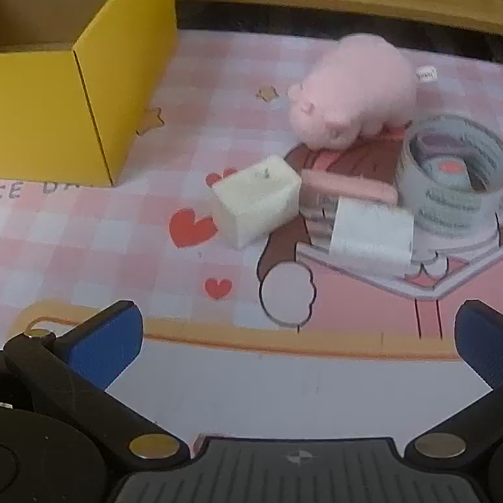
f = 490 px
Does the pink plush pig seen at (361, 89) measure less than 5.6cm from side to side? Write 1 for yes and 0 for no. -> 0
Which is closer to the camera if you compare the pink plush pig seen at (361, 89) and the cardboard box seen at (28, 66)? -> The cardboard box.
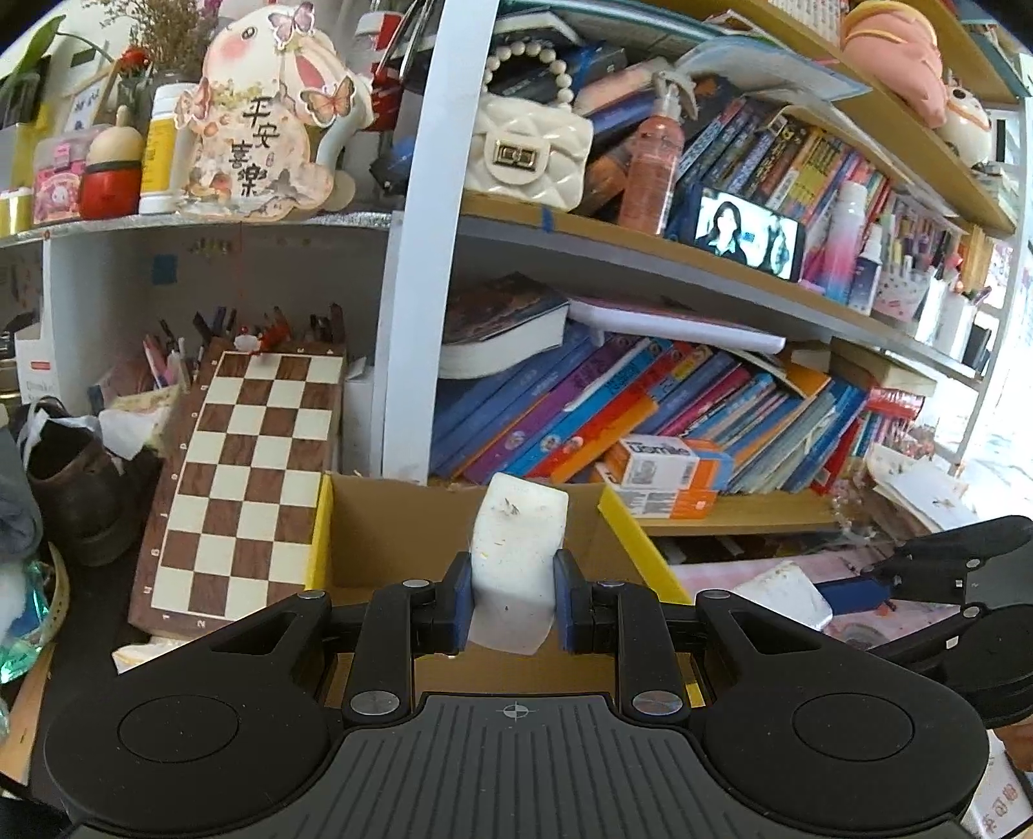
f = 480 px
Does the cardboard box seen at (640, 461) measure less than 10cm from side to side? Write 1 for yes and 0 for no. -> 1
